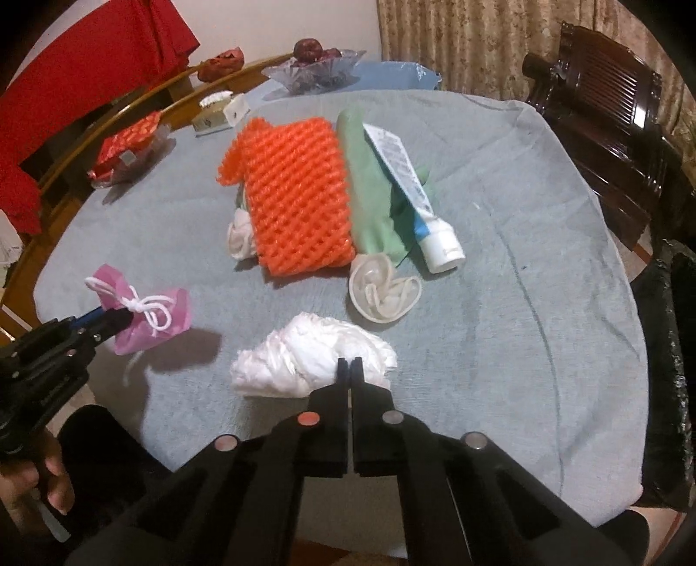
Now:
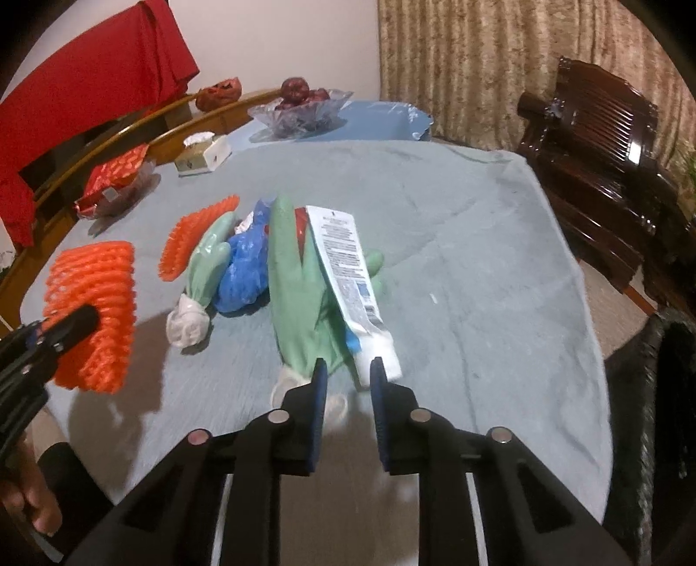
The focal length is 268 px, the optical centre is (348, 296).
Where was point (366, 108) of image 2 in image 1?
[377, 67]
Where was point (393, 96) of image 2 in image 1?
[395, 59]
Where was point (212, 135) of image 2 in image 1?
[230, 93]
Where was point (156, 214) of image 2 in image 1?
[180, 169]
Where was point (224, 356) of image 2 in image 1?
hidden
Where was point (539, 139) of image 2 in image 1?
[545, 98]
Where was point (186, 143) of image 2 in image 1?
[202, 103]
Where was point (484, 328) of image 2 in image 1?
[523, 231]
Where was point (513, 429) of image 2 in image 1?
[563, 313]
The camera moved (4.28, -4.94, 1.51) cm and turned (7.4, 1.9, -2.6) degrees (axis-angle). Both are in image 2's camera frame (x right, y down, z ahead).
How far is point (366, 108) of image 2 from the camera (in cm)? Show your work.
Match in image 1: (377, 67)
Lens distortion: too large to triangulate
Estimated depth ≈ 72.4 cm
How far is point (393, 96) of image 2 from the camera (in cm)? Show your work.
Match in image 1: (395, 59)
Lens distortion: too large to triangulate
Estimated depth ≈ 193.7 cm
